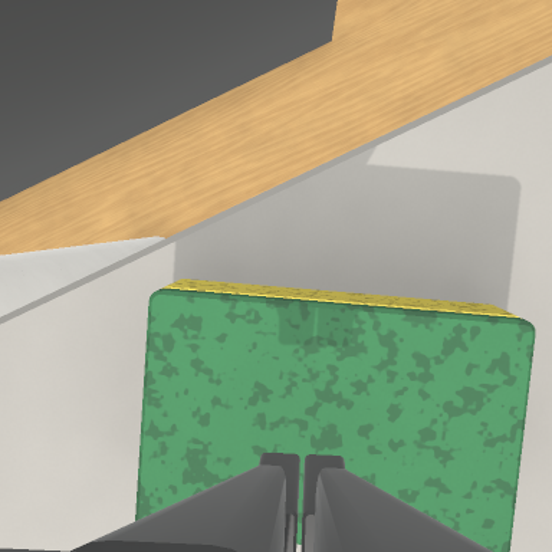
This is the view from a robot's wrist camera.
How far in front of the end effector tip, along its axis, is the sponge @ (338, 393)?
Something like 2.7 cm.

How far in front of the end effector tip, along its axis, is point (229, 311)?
Something like 2.7 cm.

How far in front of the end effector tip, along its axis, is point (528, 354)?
Something like 2.8 cm.

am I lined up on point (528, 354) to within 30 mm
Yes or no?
No

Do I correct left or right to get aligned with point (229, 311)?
Point (229, 311)? left.

